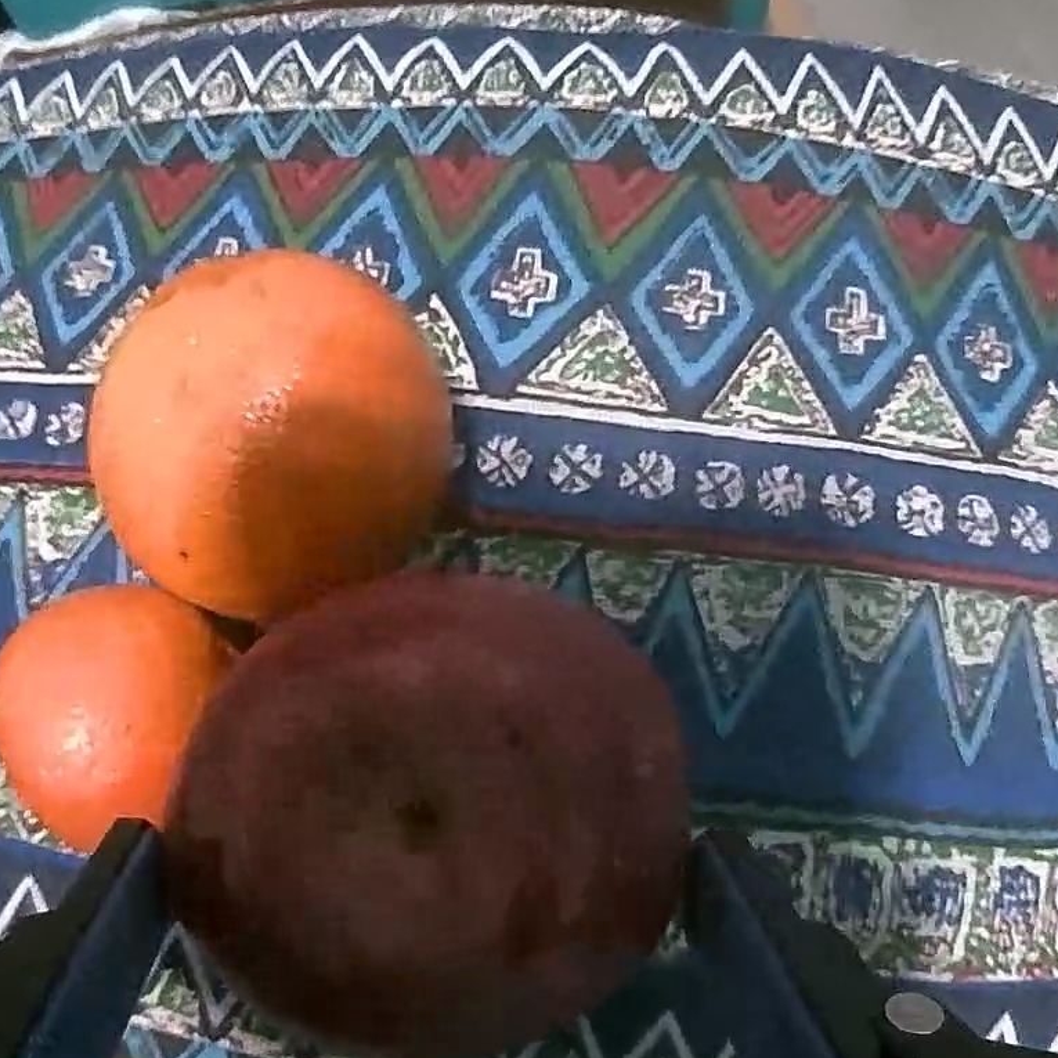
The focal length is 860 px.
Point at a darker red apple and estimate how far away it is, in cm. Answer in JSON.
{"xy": [432, 809], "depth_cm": 9.2}
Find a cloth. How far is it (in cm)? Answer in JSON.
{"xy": [1015, 472], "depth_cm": 15.1}
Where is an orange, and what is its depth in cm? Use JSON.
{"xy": [270, 415], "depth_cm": 12.2}
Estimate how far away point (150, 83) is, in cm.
18.4
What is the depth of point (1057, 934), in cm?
12.7
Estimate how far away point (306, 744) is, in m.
0.10
